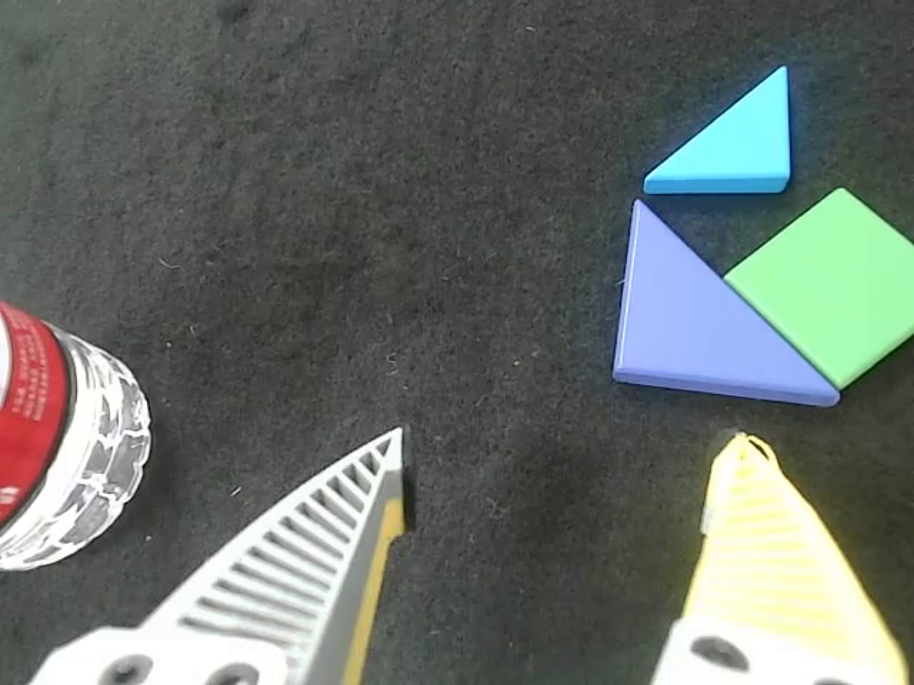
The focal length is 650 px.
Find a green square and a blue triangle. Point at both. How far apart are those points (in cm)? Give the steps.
Green square: at (829, 286), depth ≈ 14.4 cm
Blue triangle: at (729, 143), depth ≈ 16.3 cm
Gap in the image plane ≈ 3.9 cm
Depth gap = 16.3 − 14.4 = 1.9 cm
Total distance = √(gap in the image plane² + depth gap²) = √(3.9² + 1.9²) = 4.3 cm
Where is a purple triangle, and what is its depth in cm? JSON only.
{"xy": [693, 336], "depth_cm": 14.6}
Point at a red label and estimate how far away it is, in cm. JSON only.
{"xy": [57, 444], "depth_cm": 14.0}
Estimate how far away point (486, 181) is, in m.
0.18
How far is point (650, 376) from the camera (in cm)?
14.7
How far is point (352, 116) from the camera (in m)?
0.20
